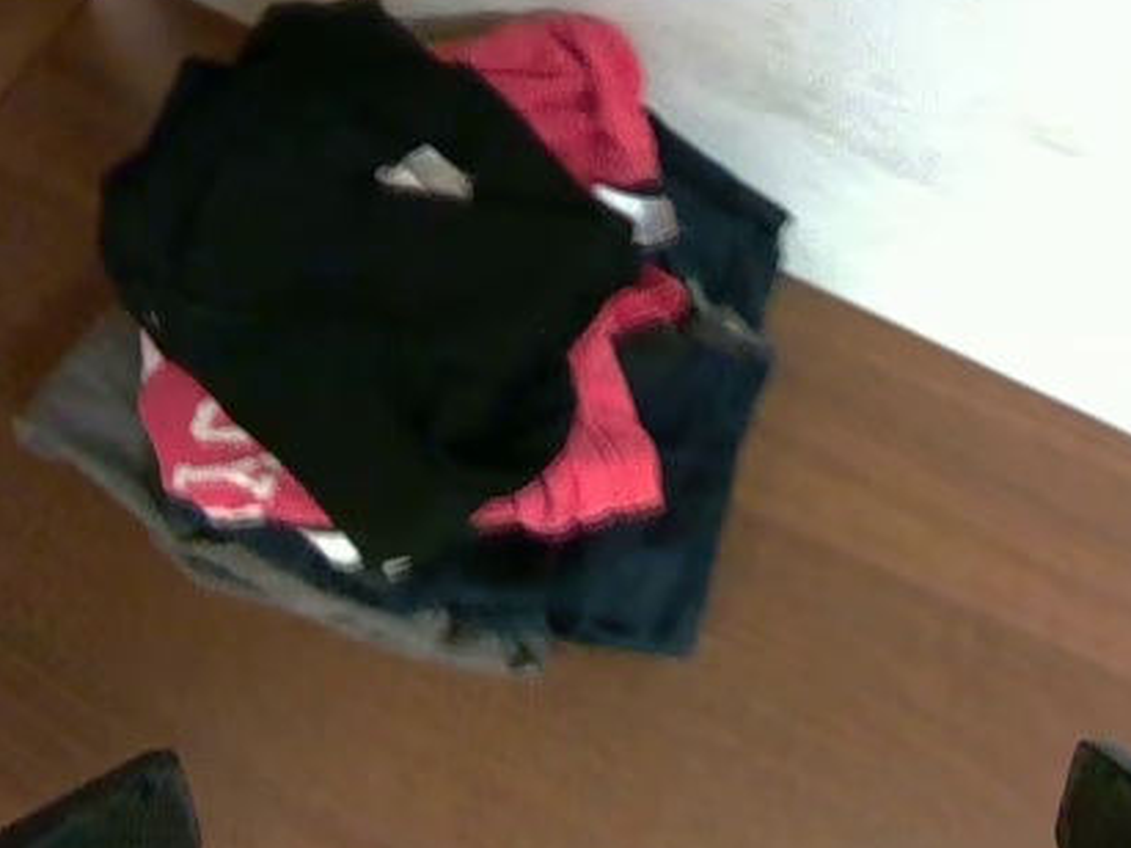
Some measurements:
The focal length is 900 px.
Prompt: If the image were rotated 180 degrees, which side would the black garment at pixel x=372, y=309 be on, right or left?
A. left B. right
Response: B. right

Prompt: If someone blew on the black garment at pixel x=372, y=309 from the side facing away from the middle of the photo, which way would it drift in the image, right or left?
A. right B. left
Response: A. right

